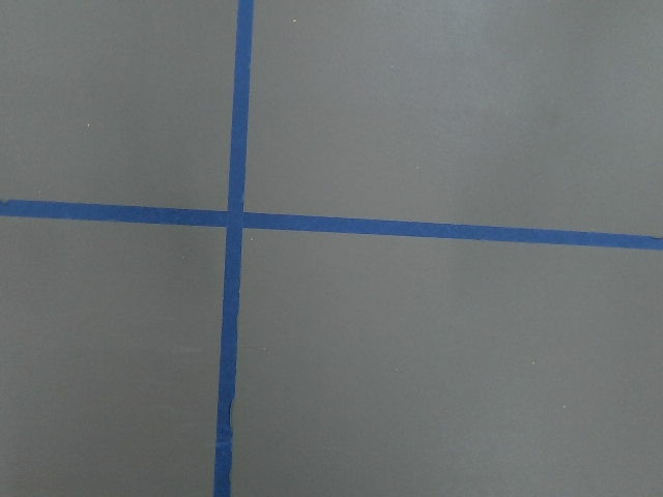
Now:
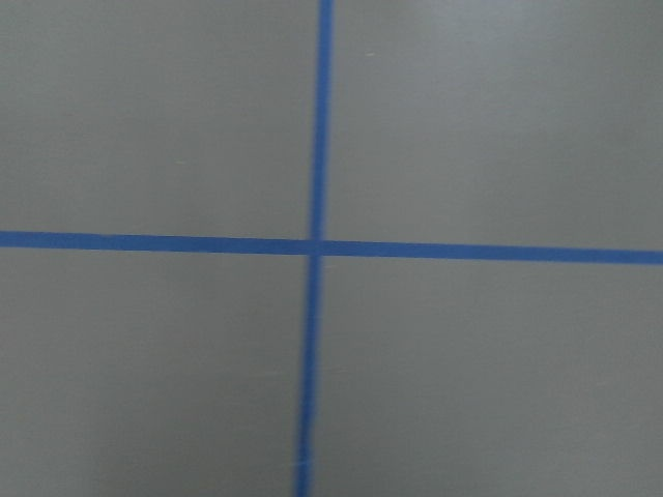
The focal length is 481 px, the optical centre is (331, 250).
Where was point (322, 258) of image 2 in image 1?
[242, 231]
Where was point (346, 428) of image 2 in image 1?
[267, 407]
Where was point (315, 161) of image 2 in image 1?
[235, 129]
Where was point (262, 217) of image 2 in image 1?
[178, 188]
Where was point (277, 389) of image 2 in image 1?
[193, 368]
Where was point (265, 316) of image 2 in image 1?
[181, 291]
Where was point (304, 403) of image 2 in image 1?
[222, 382]
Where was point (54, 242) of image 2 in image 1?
out of view
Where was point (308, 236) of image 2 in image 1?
[228, 207]
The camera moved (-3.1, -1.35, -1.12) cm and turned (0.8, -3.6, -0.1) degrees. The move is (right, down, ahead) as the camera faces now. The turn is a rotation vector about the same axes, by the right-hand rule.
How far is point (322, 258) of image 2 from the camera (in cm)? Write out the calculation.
In image 1: (242, 231)
Lens distortion: small
Without the rotation = (242, 231) rotated by (-0.8, 3.6, 0.1) degrees = (273, 238)
Parallax in x = 273 - 322 = -49 px
Pixels from centre = 273 - 331 = -58 px
Depth = (focal length * move right - pixels from centre * move ahead) / parallax = (481 * (-3.1) - (-58) * (-1.12)) / (-49) = (-1491.1 - 64.96) / (-49) = -1556.06 / (-49) = 31.8 cm
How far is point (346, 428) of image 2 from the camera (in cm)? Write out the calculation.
In image 1: (267, 407)
Lens distortion: small
Without the rotation = (267, 407) rotated by (-0.8, 3.6, 0.1) degrees = (297, 413)
Parallax in x = 297 - 346 = -49 px
Pixels from centre = 297 - 331 = -34 px
Depth = (focal length * move right - pixels from centre * move ahead) / parallax = (481 * (-3.1) - (-34) * (-1.12)) / (-49) = (-1491.1 - 38.08) / (-49) = -1529.18 / (-49) = 31.2 cm
